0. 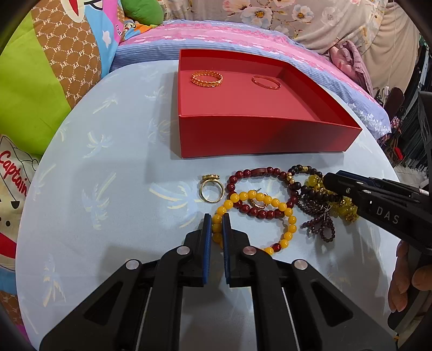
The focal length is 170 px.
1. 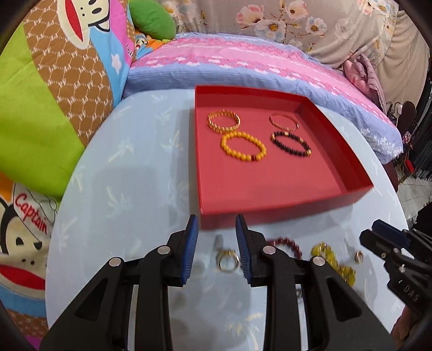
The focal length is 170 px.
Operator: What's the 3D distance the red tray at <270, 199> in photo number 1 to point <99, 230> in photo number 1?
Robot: Close to 211 mm.
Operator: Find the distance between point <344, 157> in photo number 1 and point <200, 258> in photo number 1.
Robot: Approximately 264 mm.
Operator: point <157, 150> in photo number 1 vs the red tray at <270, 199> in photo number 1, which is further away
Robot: Probably point <157, 150> in photo number 1.
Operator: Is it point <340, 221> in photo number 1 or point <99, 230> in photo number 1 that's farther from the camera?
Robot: My answer is point <340, 221> in photo number 1.
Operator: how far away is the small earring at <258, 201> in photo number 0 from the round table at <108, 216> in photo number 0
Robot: roughly 130 mm
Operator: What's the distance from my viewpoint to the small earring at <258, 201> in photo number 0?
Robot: It's about 138 mm away.
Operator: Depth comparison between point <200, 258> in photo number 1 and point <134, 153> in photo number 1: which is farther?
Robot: The farther one is point <134, 153> in photo number 1.
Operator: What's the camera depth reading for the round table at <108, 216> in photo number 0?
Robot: 116 mm or so.
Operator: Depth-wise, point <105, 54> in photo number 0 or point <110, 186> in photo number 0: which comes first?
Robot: Point <110, 186> in photo number 0 is in front.
